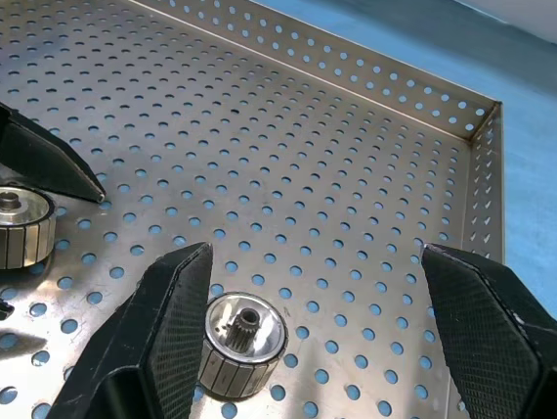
[INFO] pixel 341,101 depth value (m): 0.325
[INFO] pixel 352,367 ↔ pixel 300,376 distance (m): 0.025
[INFO] depth reading for pixel 352,367 (m): 0.168
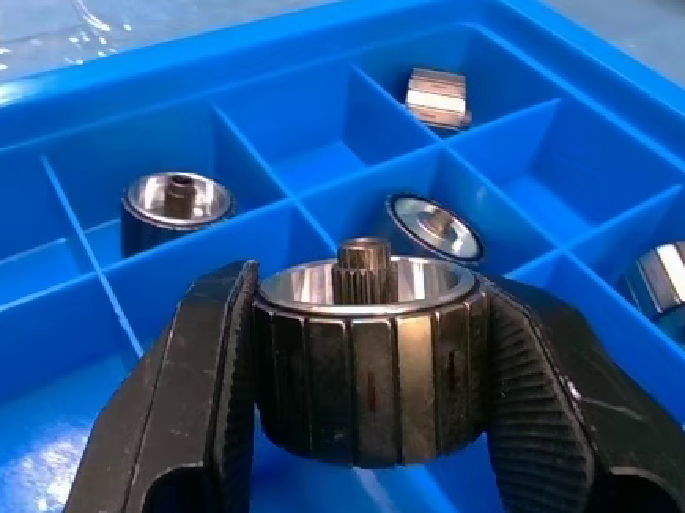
[INFO] pixel 30,328 depth value (m): 0.142
[INFO] pixel 95,47 ↔ pixel 41,225 distance (m): 0.140
[INFO] depth reading for pixel 588,7 (m): 0.375
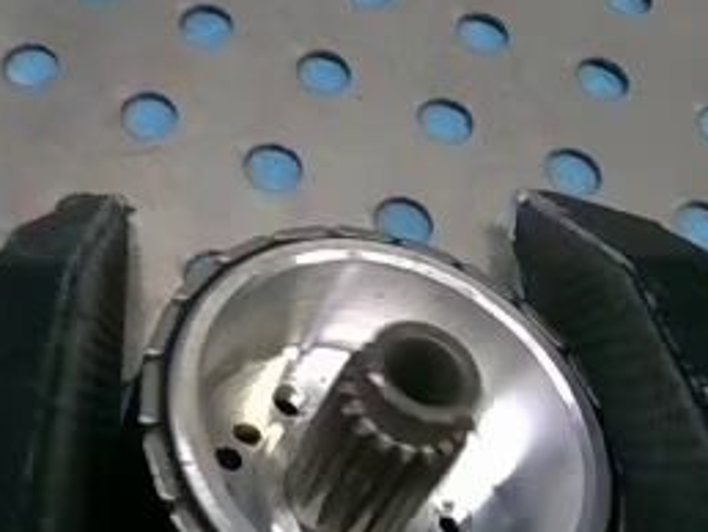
[INFO] pixel 201,89 depth value (m): 0.123
[INFO] pixel 599,12 ↔ pixel 9,497 distance (m): 0.106
[INFO] depth reading for pixel 319,368 (m): 0.087
